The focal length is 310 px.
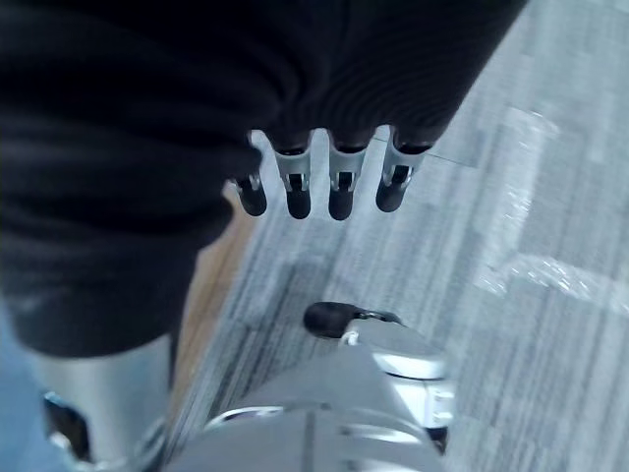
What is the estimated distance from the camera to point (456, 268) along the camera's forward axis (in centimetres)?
58.5

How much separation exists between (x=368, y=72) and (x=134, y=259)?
63 millimetres

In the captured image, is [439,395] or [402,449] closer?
[402,449]

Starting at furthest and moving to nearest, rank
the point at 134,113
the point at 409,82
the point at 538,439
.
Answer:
the point at 538,439
the point at 409,82
the point at 134,113

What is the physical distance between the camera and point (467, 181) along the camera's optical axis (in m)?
0.61

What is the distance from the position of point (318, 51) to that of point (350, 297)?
55.4 centimetres

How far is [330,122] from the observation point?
0.288ft

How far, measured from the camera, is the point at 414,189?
612 millimetres

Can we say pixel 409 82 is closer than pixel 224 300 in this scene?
Yes

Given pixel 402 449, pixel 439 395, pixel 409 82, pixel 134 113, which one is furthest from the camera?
pixel 439 395

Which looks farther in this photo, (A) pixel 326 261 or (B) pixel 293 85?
(A) pixel 326 261

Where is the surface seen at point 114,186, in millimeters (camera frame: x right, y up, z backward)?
(-29, 10, -49)

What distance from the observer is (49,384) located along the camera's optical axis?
0.229 ft

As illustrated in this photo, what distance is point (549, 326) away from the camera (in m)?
0.56

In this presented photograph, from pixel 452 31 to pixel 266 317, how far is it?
0.56 m

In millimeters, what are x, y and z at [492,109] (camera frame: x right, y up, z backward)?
(389, 284, -624)

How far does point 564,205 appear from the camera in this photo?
1.920 ft

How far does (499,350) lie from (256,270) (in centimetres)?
47.1

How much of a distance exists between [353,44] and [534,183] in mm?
698

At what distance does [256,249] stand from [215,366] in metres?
0.23

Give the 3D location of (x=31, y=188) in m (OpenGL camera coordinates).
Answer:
(-0.040, 0.009, -0.046)

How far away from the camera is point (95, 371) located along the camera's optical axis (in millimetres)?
70

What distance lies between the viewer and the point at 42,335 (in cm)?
6.1
